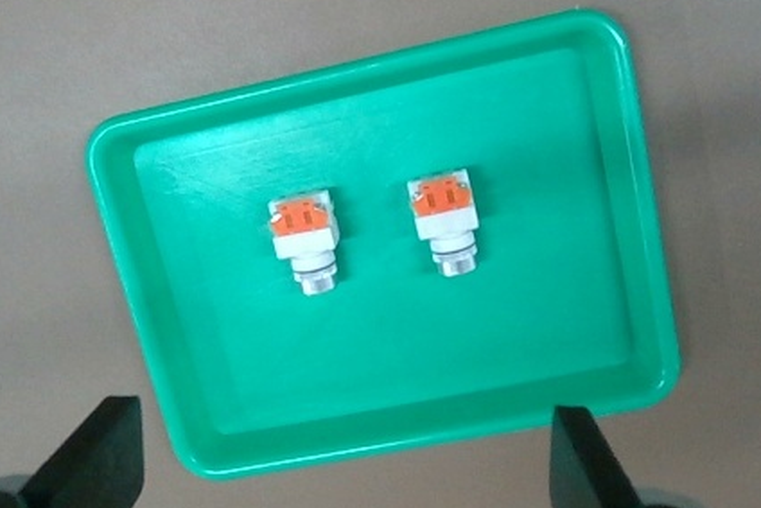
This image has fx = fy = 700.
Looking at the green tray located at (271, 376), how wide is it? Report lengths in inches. Something like 13.2 in.
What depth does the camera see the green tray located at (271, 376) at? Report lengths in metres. Looks like 0.477 m.
